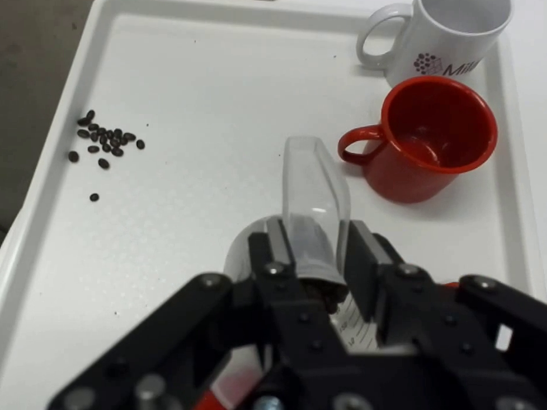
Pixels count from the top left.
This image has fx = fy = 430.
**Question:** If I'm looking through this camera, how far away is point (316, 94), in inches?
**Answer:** 18.1

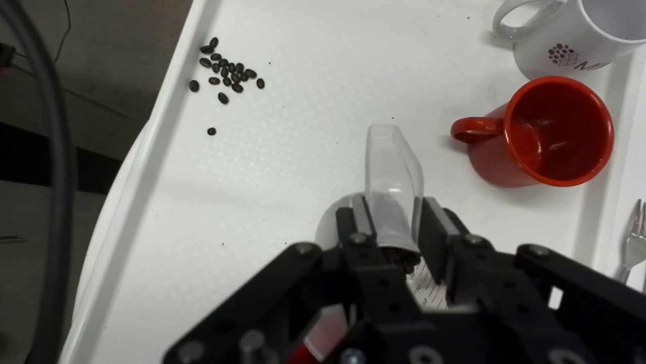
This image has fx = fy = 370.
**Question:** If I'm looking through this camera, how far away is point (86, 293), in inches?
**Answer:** 13.3

